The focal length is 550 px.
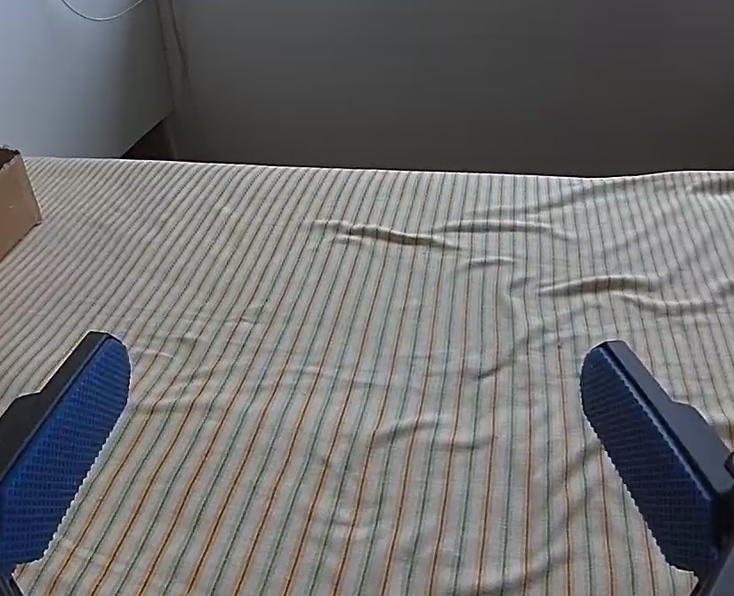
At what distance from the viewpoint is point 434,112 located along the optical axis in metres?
0.799

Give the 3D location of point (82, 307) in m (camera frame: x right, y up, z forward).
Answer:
(-0.183, -0.013, 0.322)

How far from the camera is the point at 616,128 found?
2.515ft

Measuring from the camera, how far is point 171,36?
795 mm

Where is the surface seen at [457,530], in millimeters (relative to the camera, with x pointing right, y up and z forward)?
(38, -100, 216)

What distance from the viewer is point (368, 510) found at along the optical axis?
226mm

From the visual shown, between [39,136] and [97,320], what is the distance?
41.7 cm

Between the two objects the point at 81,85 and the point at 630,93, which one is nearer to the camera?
the point at 81,85

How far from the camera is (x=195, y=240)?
1.231 ft

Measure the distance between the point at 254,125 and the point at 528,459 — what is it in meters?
0.781

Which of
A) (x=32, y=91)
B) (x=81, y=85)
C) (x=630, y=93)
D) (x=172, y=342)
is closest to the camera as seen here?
(x=172, y=342)

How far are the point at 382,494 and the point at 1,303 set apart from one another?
0.284m

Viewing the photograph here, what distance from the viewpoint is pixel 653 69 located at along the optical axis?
2.282 ft

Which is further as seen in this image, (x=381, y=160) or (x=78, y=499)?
(x=381, y=160)

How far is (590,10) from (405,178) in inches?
18.88

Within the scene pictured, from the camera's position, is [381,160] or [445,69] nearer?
[445,69]

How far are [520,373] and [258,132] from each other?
731 mm

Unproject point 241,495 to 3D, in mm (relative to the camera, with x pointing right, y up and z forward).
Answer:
(-54, -90, 231)

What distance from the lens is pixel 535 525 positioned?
0.704ft

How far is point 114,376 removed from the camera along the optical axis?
10.3 centimetres

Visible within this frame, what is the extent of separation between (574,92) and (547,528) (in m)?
0.705

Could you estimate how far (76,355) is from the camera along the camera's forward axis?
0.311 feet

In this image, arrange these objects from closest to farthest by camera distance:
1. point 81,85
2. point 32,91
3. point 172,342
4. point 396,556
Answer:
1. point 396,556
2. point 172,342
3. point 32,91
4. point 81,85
